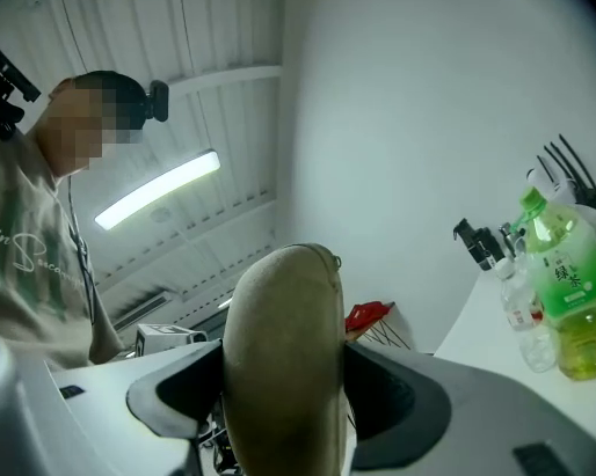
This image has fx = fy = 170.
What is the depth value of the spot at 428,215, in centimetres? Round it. Depth: 91 centimetres.
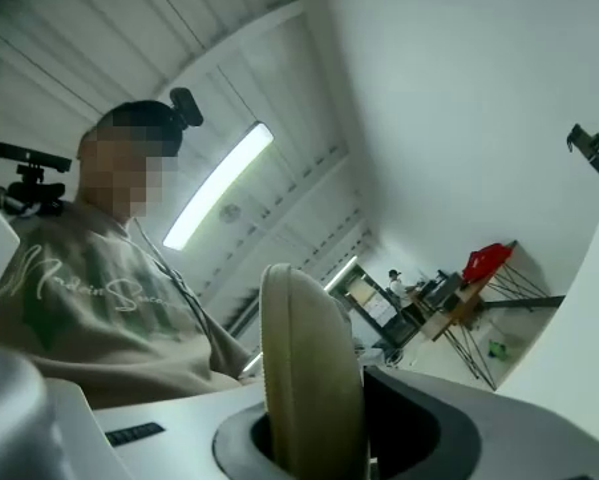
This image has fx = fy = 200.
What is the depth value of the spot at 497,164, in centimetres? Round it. Depth: 77 centimetres.
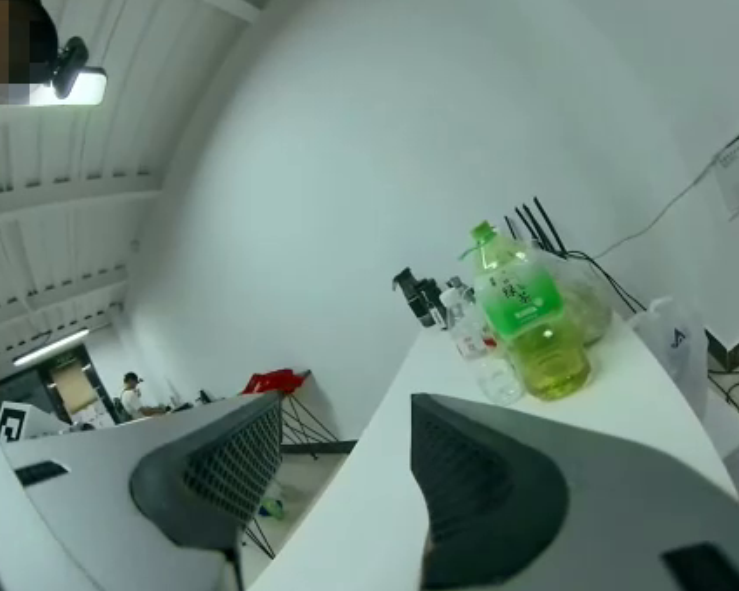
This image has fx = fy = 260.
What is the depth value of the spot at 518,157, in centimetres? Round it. Depth: 84 centimetres.
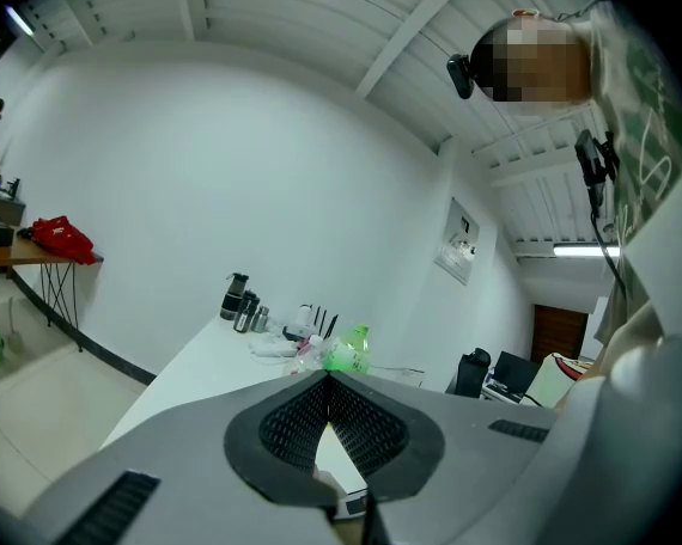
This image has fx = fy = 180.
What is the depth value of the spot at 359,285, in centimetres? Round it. Depth: 125 centimetres.
